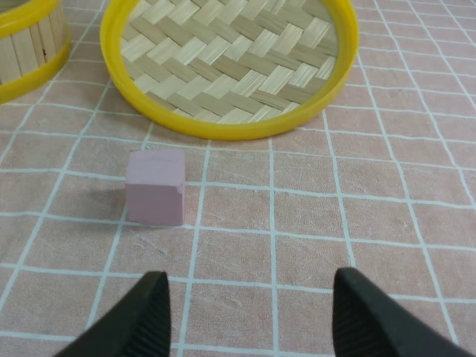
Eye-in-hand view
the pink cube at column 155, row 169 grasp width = 0.035 m
